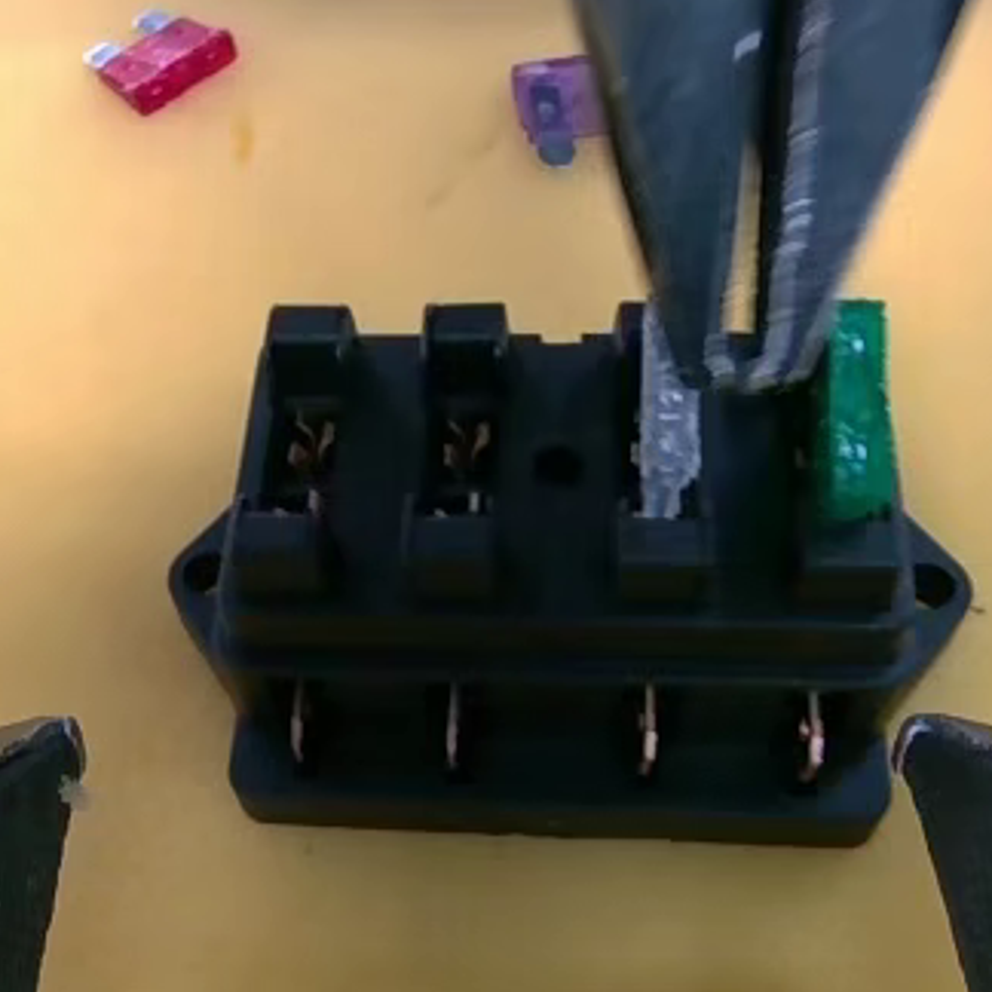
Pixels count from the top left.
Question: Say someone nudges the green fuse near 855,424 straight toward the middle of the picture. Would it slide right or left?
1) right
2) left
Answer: 2)

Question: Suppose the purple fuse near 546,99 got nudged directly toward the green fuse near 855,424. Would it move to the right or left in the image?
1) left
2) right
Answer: 2)

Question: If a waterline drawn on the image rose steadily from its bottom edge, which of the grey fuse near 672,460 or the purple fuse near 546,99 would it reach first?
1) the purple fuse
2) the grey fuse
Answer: 2)

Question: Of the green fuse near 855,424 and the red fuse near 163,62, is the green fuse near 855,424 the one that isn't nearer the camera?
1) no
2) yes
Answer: 1)

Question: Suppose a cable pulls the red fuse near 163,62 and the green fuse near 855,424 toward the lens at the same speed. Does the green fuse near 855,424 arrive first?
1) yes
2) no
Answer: 1)

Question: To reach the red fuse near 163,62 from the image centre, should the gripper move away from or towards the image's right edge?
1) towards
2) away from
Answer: 2)

